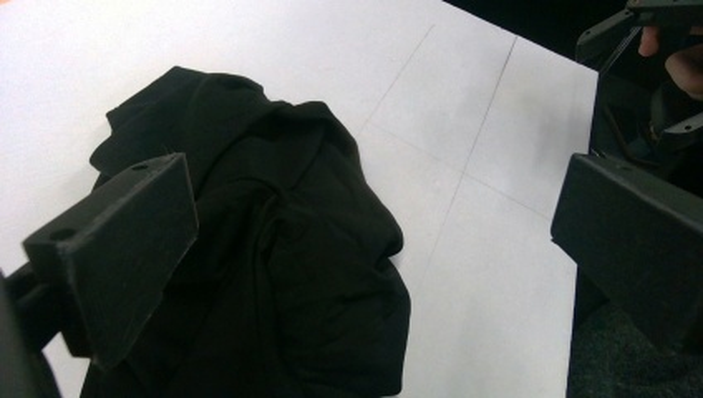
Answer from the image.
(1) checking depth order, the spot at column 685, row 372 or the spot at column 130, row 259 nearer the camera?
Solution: The spot at column 130, row 259.
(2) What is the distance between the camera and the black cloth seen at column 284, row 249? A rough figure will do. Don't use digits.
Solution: Eighteen centimetres.
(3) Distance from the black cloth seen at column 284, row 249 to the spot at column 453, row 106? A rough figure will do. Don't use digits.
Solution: Twenty-four centimetres.
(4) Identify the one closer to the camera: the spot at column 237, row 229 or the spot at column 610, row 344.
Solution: The spot at column 237, row 229.
